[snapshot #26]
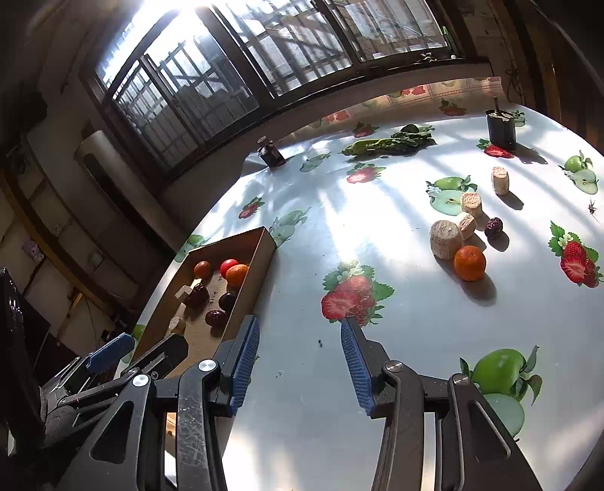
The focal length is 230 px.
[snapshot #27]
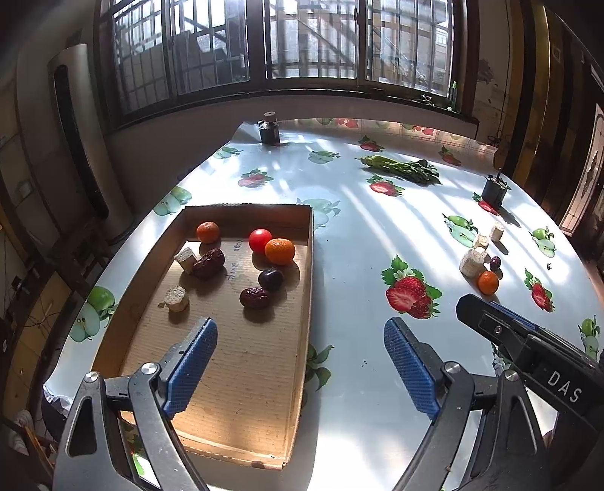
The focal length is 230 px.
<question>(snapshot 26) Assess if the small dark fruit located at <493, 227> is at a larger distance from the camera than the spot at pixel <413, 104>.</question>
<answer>no</answer>
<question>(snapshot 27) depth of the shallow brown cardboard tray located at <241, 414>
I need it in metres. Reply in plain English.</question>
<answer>The z-distance from the camera to the shallow brown cardboard tray located at <241, 414> is 0.157m.</answer>
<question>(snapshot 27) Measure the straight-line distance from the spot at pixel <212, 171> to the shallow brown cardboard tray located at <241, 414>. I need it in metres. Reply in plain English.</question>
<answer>The straight-line distance between the spot at pixel <212, 171> and the shallow brown cardboard tray located at <241, 414> is 0.489m.</answer>
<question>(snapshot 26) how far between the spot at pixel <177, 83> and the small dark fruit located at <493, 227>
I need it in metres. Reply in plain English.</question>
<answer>The segment joining the spot at pixel <177, 83> and the small dark fruit located at <493, 227> has a length of 1.919m.</answer>
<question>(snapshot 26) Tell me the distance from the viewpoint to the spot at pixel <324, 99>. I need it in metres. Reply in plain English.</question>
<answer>The range from the camera to the spot at pixel <324, 99> is 1.020m.</answer>
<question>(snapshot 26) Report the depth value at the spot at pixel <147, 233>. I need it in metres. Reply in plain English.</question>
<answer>The estimated depth of the spot at pixel <147, 233> from the camera is 1.650m.</answer>
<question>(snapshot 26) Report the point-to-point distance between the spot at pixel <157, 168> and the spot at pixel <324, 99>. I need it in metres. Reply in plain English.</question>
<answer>The distance separating the spot at pixel <157, 168> and the spot at pixel <324, 99> is roughly 1.613m.</answer>
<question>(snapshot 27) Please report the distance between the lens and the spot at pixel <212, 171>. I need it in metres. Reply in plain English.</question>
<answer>The range from the camera to the spot at pixel <212, 171> is 0.485m.</answer>
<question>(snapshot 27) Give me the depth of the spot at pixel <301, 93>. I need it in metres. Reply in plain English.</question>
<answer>By my estimate, the spot at pixel <301, 93> is 1.045m from the camera.</answer>
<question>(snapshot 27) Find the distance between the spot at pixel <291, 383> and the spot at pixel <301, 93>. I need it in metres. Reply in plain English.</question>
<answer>The actual distance between the spot at pixel <291, 383> and the spot at pixel <301, 93> is close to 1.315m.</answer>
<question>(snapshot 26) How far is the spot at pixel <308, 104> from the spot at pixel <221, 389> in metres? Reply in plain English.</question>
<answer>A string stretched from the spot at pixel <308, 104> to the spot at pixel <221, 389> would measure 1.339m.</answer>
